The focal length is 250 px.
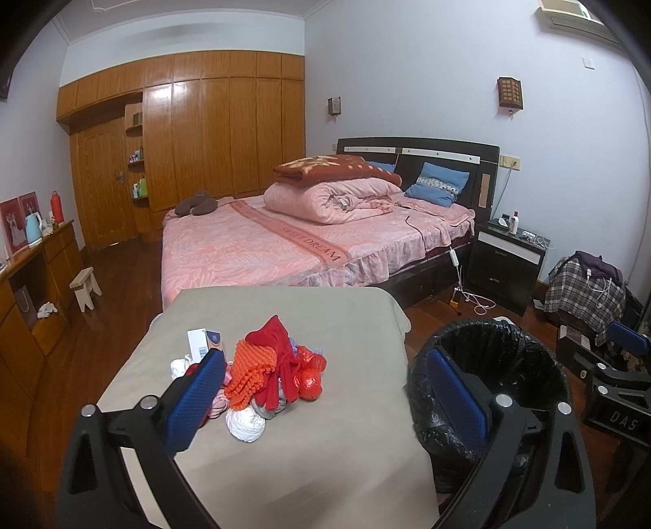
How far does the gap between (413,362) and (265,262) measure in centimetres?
68.3

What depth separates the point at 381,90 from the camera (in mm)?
1986

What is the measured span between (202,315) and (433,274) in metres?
1.296

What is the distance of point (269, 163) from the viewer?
3.195 meters

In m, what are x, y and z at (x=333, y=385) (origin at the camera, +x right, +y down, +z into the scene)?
(0.013, 0.174, 0.376)

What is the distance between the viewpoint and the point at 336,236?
1157 millimetres

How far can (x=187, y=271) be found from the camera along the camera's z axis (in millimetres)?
846

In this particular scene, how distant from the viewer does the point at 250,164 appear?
3.044 metres

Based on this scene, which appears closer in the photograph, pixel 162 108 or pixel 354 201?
pixel 354 201

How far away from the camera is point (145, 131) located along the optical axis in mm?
2039

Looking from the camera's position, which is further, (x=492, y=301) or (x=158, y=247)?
(x=158, y=247)

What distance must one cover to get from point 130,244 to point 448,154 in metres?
3.818

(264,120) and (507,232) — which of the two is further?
(264,120)

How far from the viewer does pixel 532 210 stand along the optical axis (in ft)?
4.136

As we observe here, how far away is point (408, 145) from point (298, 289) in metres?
1.993

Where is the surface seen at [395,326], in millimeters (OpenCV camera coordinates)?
(150, 106, 511)

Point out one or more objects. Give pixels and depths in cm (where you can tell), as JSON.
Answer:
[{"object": "beige-covered table", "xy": [326, 468], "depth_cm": 24.9}, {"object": "black-lined bin", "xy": [488, 391]}]

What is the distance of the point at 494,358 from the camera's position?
44.1cm
